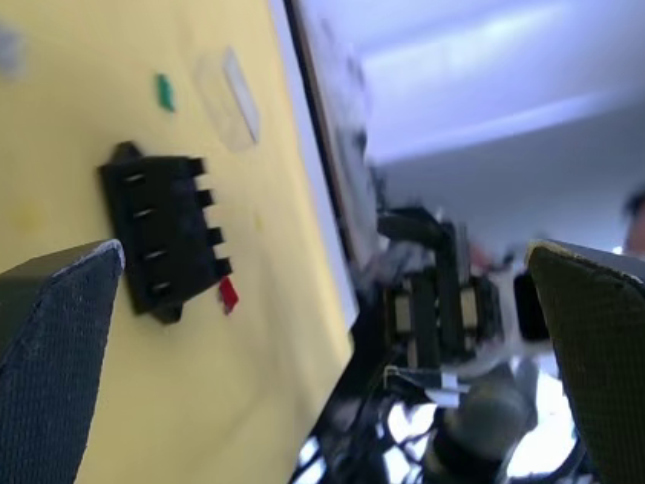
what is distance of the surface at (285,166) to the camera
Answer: Looks like 23.4 inches.
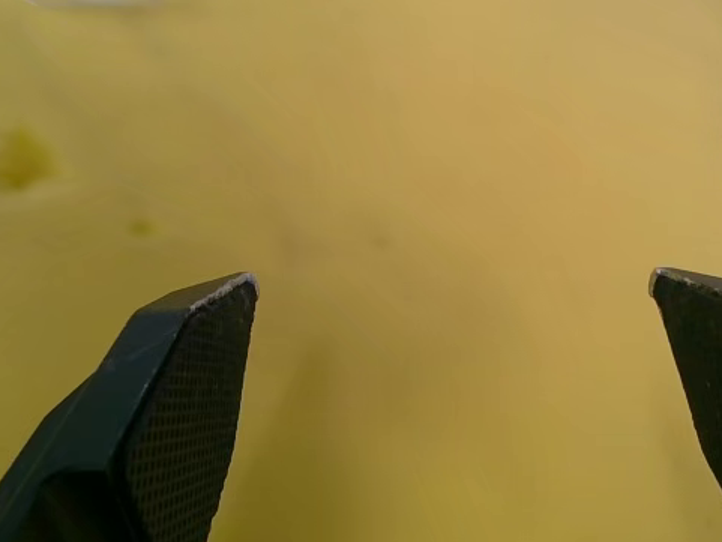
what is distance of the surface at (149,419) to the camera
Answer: Looks like 2.5 inches.
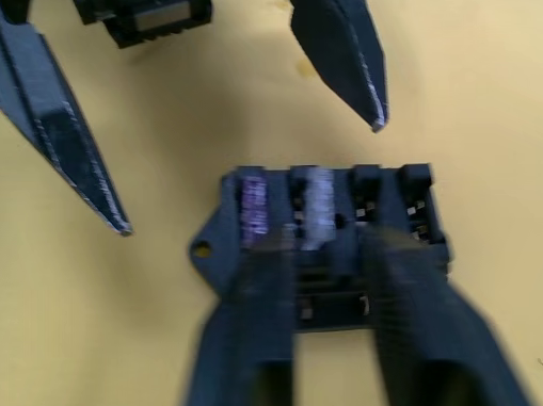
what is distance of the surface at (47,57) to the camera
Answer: Looks like 4.2 inches.
